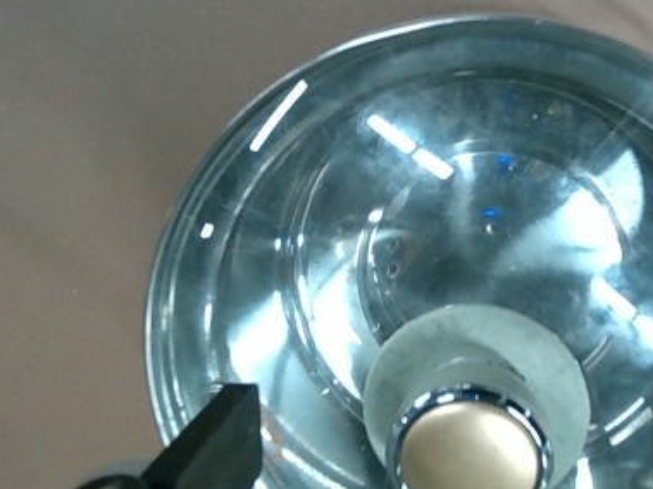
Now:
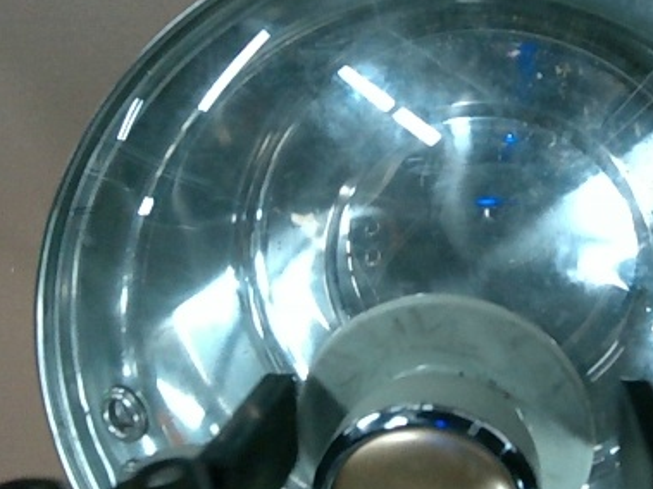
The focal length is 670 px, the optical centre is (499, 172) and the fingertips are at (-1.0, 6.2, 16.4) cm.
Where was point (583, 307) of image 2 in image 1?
[576, 308]
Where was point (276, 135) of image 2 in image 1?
[314, 172]
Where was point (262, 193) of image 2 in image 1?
[303, 221]
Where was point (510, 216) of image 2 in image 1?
[513, 234]
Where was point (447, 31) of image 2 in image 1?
[456, 82]
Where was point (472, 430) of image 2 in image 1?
[501, 401]
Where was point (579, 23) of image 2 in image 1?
[566, 83]
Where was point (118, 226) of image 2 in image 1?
[203, 256]
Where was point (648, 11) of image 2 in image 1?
[621, 80]
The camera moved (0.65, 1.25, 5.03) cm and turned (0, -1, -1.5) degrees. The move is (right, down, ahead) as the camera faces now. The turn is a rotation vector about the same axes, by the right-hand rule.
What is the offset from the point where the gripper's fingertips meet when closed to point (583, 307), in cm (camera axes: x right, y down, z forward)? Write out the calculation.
In image 1: (576, 308)
Lens distortion: small
With the camera's turn undone = (576, 308) rotated by (0, 1, 1.5) degrees = (584, 310)
Parallax in y = 310 - 307 = 3 px, too small to triangulate
Depth ≈ 25.5 cm
Right of the camera = (x - centre x) × depth / focal length = (583 - 499) × 25.5 / 670 = 3.2 cm
Down from the camera = (y - centre y) × depth / focal length = (307 - 172) × 25.5 / 670 = 5.1 cm
Offset = (right, down, depth) - fingertips = (3.2, 5.1, 25.5) - (-1.0, 6.2, 16.4) = (4.2, -1.1, 9.1) cm
Between the fingers? no
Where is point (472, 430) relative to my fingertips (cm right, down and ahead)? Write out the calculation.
In image 1: (501, 401)
Lens distortion: small
With the camera's turn undone = (501, 401) rotated by (0, 1, 1.5) degrees = (507, 401)
Parallax in x = 507 - 472 = 35 px
Pixels from centre = 507 - 499 = 8 px
Depth = (focal length × move right - pixels from centre × move ahead) / parallax = (670 × 0.65 - 8 × 5.03) / 35 = (435.5 - 40.24) / 35 = 395.26 / 35 = 11.3 cm
Right of the camera = (x - centre x) × depth / focal length = (472 - 499) × 11.3 / 670 = -0.5 cm
Down from the camera = (y - centre y) × depth / focal length = (430 - 172) × 11.3 / 670 = 4.4 cm
Offset = (right, down, depth) - fingertips = (-0.5, 4.4, 11.3) - (-1.0, 6.2, 16.4) = (0.5, -1.8, -5.1) cm
Between the fingers? no
